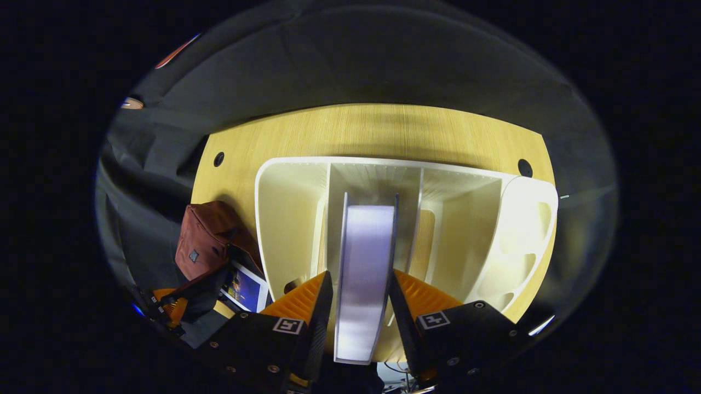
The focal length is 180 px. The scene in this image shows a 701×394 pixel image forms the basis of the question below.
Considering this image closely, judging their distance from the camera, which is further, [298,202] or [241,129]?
[241,129]

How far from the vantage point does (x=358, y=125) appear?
33.5 cm

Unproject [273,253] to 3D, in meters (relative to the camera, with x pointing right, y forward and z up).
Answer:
(-0.101, 0.210, -0.077)

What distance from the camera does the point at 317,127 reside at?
1.166ft

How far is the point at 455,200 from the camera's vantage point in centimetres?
24.2

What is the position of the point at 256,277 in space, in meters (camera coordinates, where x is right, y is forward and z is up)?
(-0.205, 0.316, -0.188)

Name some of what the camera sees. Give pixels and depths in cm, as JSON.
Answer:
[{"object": "book", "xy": [364, 273], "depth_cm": 10.8}, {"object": "bookshelf", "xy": [285, 219], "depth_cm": 23.6}]

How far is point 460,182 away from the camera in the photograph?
159 millimetres

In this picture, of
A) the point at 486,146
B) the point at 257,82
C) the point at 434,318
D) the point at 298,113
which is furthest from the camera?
the point at 298,113

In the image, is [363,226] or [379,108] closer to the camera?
[363,226]

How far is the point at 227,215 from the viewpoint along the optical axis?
35.8 centimetres

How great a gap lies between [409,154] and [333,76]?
8.05 inches

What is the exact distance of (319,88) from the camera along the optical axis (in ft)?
0.77

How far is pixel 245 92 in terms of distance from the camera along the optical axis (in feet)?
0.68

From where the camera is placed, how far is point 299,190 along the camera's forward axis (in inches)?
10.06

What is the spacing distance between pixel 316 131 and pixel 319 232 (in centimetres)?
24.1

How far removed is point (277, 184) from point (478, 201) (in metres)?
0.24

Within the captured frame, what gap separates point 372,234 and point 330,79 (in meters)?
0.25
